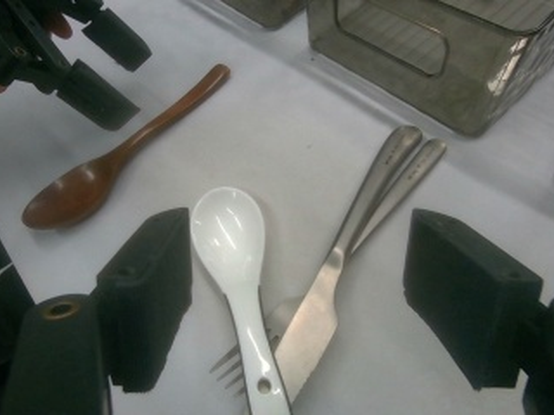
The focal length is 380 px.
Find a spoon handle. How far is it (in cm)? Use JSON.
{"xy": [217, 75], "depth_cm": 29.4}
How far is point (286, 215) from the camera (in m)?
0.231
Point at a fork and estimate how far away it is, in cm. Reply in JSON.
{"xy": [425, 161], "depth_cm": 23.0}
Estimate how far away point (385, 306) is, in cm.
19.5
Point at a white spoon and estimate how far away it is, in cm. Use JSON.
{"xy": [227, 223], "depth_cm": 22.1}
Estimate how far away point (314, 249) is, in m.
0.217
